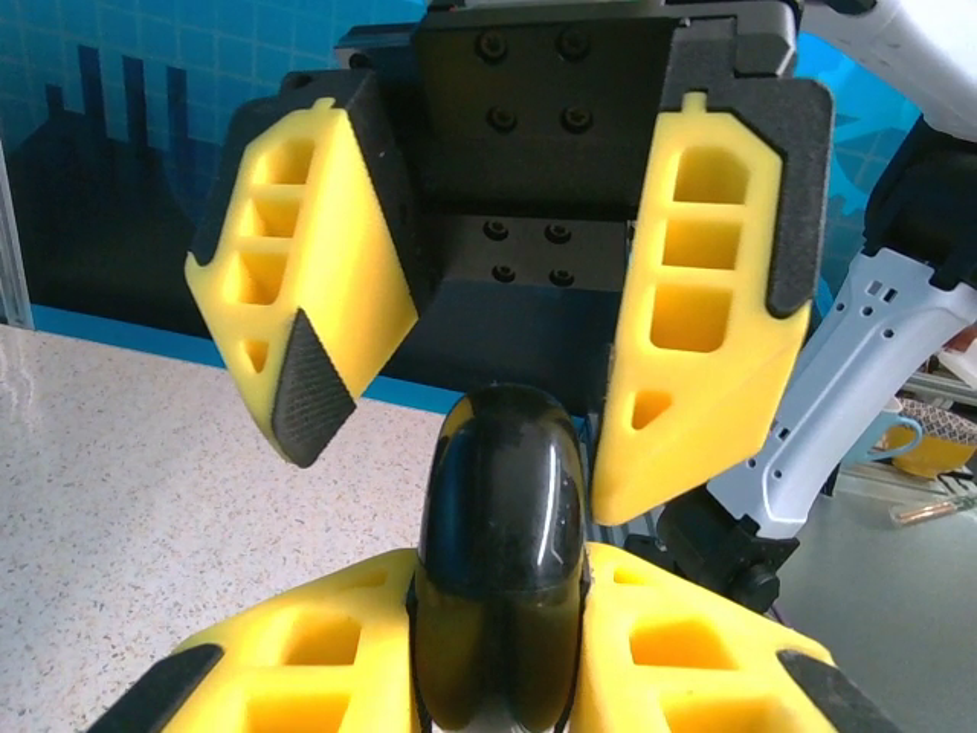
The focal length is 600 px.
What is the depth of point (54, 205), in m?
0.667
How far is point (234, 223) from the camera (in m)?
0.107
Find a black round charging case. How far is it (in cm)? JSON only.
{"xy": [503, 567], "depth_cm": 6.4}
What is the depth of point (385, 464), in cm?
60.2
